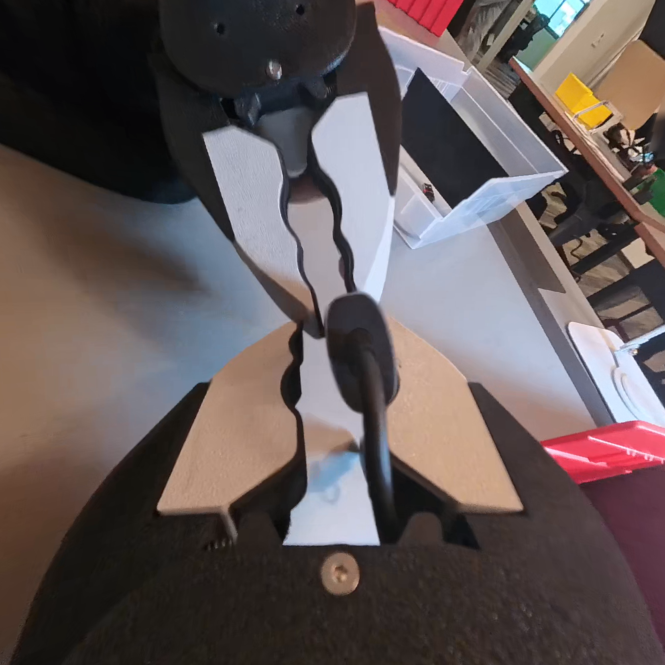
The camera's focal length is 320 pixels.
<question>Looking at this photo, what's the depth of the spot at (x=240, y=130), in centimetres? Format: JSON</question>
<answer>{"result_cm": 13.2}</answer>
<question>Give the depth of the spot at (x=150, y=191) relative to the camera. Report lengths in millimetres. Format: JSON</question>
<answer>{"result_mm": 225}</answer>
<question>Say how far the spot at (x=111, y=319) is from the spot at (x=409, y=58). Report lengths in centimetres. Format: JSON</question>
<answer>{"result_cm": 43.9}</answer>
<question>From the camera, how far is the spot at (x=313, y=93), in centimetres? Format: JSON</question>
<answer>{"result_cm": 13.2}</answer>
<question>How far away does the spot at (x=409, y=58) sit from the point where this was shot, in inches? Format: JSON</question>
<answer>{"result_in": 15.7}</answer>
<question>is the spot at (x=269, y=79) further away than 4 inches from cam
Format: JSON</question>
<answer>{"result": true}</answer>
